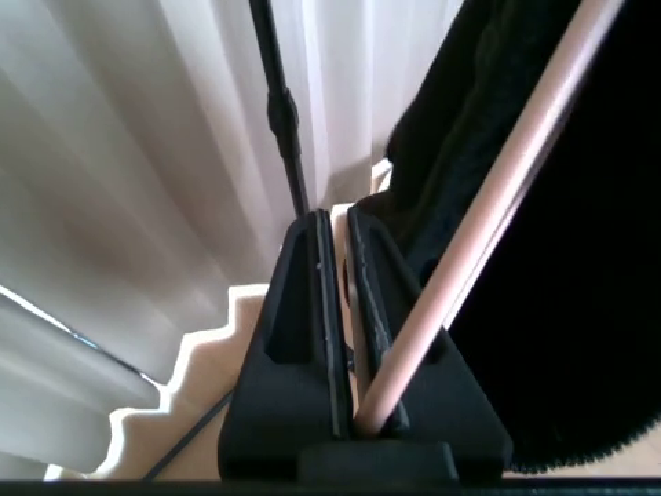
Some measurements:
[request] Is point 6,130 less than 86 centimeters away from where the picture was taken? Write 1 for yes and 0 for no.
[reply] 1
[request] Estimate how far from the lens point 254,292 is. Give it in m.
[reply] About 1.289 meters
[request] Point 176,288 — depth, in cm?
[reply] About 99.2 centimeters
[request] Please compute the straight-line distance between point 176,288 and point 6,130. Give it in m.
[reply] About 0.511 meters
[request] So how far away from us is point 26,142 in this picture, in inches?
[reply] About 22.7 inches
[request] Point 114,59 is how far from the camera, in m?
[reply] About 0.604 meters
